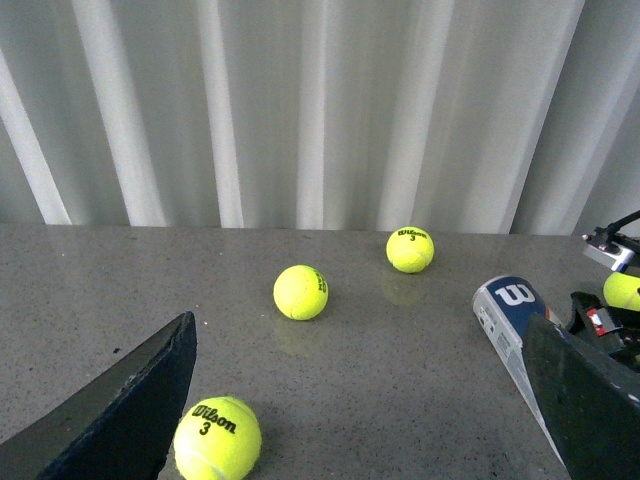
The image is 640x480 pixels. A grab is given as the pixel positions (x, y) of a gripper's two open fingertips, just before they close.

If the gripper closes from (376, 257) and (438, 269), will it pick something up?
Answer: No

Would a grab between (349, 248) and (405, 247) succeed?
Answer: No

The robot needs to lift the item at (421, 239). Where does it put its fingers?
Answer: [[380, 246], [439, 258]]

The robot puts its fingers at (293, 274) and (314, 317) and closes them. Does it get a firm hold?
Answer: Yes

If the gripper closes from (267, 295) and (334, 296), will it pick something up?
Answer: Yes

